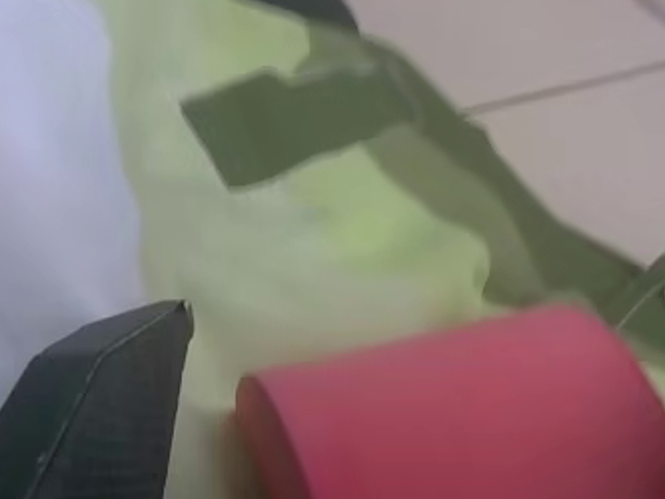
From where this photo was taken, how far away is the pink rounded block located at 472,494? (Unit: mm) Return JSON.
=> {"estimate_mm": 89}
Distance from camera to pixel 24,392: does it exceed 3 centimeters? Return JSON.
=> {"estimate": true}
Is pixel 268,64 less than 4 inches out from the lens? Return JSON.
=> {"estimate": false}
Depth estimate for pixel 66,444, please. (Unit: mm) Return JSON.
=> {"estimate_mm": 65}
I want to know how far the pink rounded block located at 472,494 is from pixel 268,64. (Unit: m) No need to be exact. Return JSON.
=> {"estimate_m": 0.12}
